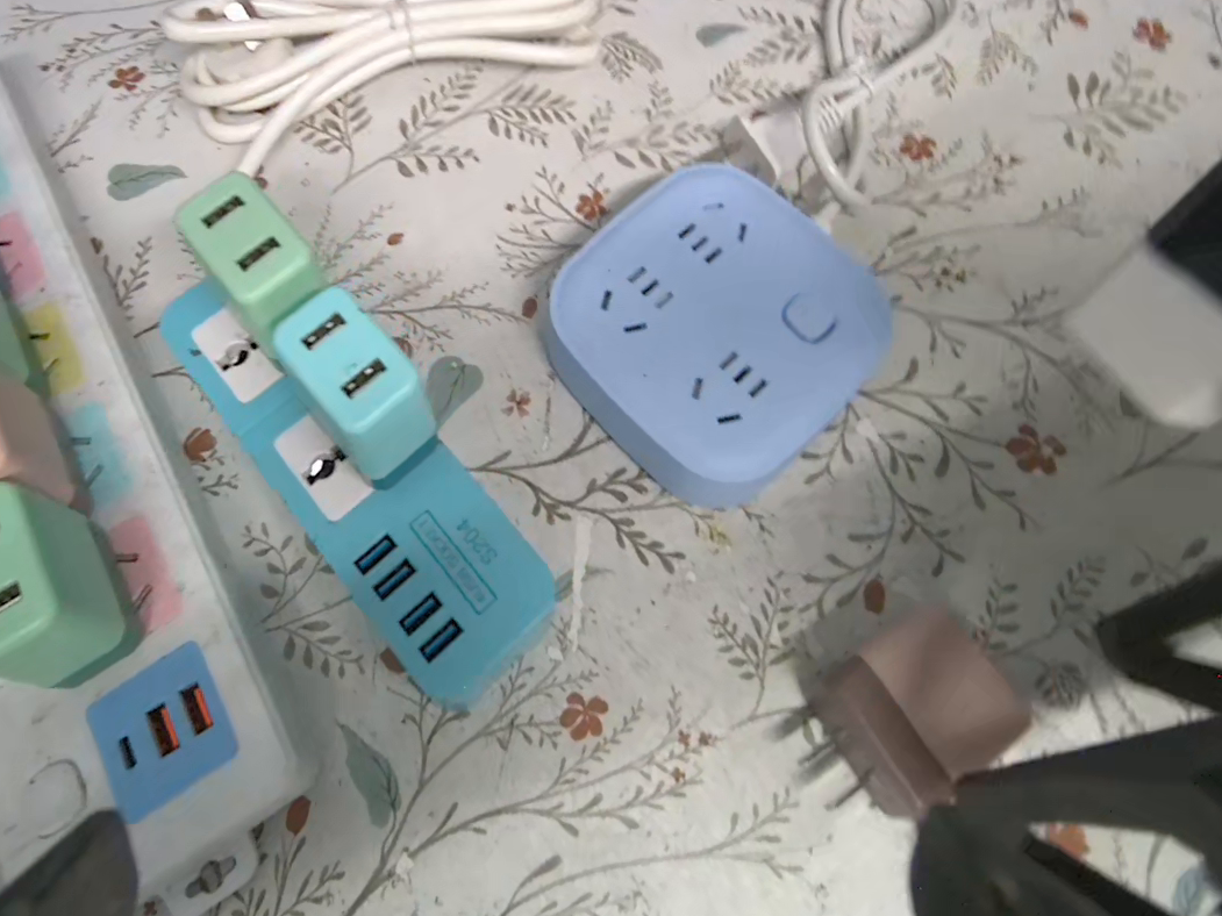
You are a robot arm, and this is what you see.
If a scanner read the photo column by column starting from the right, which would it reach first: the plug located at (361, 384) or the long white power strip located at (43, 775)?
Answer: the plug
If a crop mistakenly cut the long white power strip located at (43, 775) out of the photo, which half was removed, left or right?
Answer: left
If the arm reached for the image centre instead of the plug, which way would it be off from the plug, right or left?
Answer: right
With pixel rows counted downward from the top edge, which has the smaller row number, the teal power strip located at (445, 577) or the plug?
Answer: the plug
